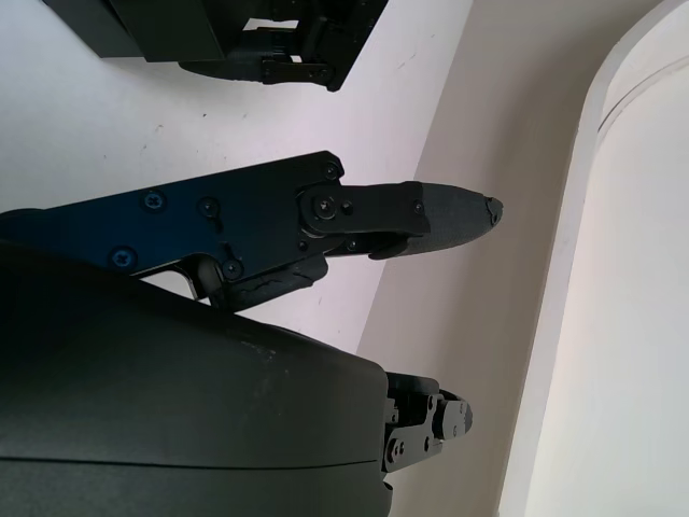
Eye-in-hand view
At what distance from the camera does the spot at pixel x=431, y=163 appear in meters? Leave out the unit. Answer: 0.796
How far is the spot at pixel x=656, y=495 located from the spot at pixel x=616, y=168 in meters? Leave out the unit. Answer: 0.508
The spot at pixel x=32, y=143 nearer to the lens than the spot at pixel x=616, y=168? (Y/N) Answer: Y
Quick one: depth of the spot at pixel x=440, y=262 in meters? Leave out the unit. Answer: 0.731
Say which is nearer to the lens: the spot at pixel x=27, y=100 or the spot at pixel x=656, y=495. Answer: spot at pixel x=27, y=100
